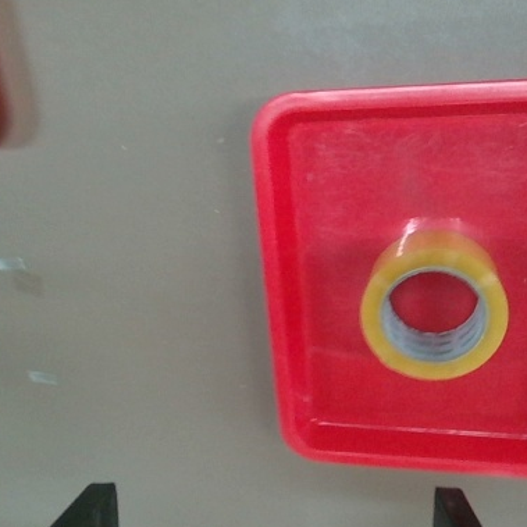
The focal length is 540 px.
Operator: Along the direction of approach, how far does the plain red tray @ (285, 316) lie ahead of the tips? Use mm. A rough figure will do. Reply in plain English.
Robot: Ignoring sideways offset, the plain red tray is ahead of the fingertips along the tool axis by 308 mm.
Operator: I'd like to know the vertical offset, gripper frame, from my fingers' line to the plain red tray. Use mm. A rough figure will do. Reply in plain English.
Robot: From the hand camera's perspective, the plain red tray is offset from the gripper centerline by 14 mm up.
